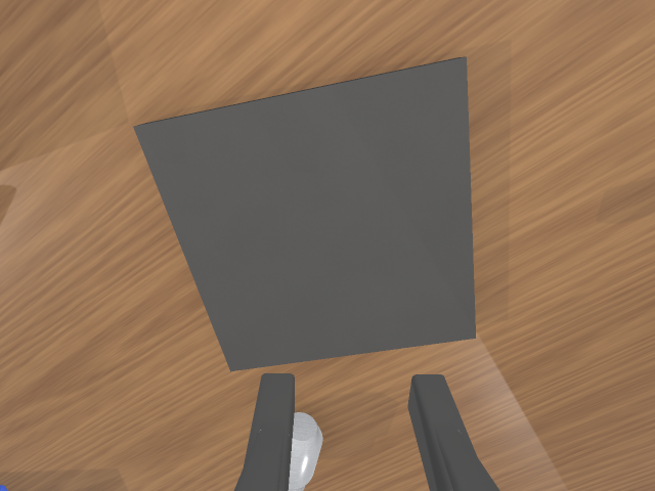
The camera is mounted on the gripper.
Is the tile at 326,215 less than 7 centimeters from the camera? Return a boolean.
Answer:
false
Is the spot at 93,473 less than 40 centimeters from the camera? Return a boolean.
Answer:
true
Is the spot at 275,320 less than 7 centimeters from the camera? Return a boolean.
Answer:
false
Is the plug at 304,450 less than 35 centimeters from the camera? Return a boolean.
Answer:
true
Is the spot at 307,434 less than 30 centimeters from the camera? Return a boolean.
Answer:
true
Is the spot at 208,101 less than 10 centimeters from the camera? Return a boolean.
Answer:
false
